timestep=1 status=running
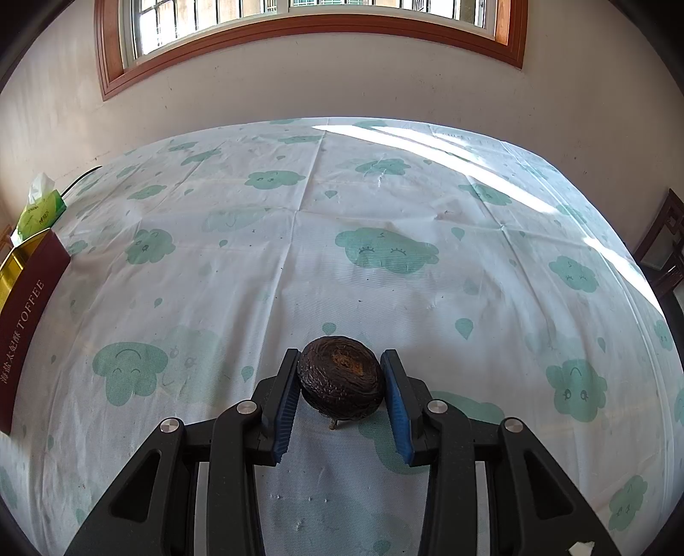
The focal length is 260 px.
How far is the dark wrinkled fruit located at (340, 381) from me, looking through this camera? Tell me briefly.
The depth is 3.7 inches.

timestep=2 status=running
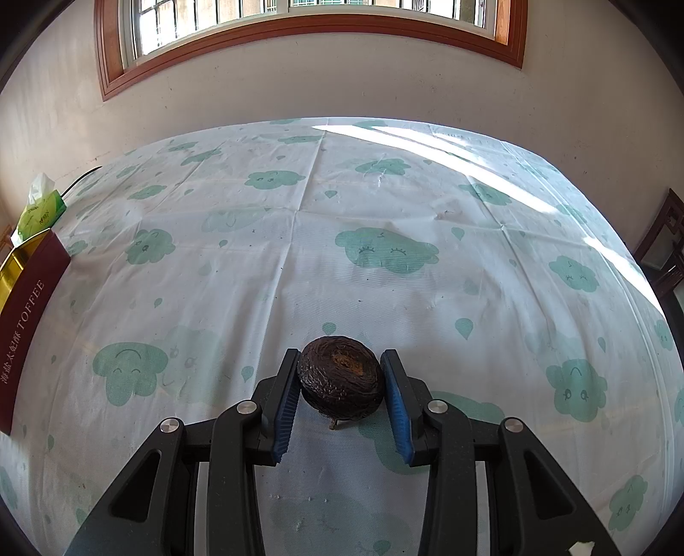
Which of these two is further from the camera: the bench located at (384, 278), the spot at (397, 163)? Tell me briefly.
the spot at (397, 163)

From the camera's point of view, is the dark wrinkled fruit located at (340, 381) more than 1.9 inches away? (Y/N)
Y

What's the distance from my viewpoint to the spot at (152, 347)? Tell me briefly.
About 5.1 inches from the camera.

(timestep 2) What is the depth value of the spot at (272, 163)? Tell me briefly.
Estimated at 11.0 inches.

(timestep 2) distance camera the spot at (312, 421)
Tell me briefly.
Its depth is about 4.3 inches.

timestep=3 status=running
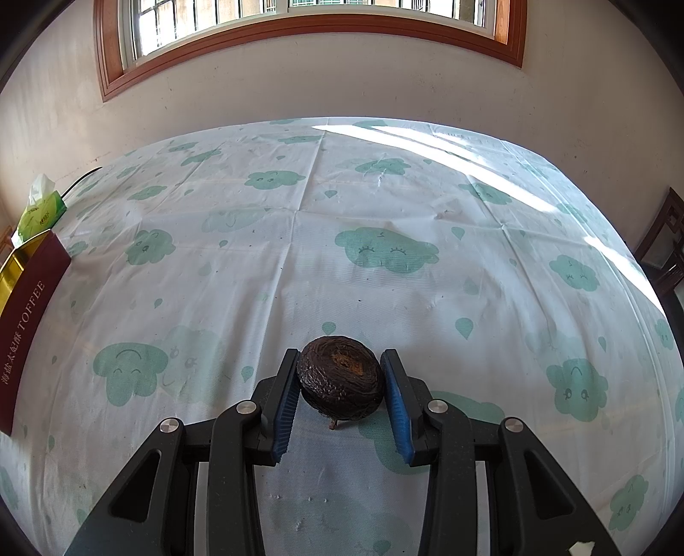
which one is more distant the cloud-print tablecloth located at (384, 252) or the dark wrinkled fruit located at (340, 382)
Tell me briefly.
I'd go with the cloud-print tablecloth.

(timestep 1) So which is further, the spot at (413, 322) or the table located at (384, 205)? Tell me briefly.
That would be the table located at (384, 205).

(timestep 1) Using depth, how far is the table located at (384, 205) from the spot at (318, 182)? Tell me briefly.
My estimate is 2.9 inches.

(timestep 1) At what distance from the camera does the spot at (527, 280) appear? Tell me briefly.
I'd say 6.4 inches.

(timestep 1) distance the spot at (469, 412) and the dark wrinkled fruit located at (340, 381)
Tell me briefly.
Straight line: 2.7 inches.

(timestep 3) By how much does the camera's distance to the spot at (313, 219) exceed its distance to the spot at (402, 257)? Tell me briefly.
The spot at (313, 219) sits 1.1 inches further back.

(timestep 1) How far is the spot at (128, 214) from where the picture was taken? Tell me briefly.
Maybe 8.9 inches.

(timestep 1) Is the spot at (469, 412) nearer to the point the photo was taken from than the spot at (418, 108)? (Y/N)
Y

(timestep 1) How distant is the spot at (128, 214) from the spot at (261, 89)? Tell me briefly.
I'd say 26.1 inches.

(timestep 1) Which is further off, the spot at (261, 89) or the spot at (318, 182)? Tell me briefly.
The spot at (261, 89) is the more distant one.

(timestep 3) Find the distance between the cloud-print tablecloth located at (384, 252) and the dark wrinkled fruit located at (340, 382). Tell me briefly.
~4.2 inches

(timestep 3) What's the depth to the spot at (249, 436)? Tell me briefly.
Around 2.6 inches.

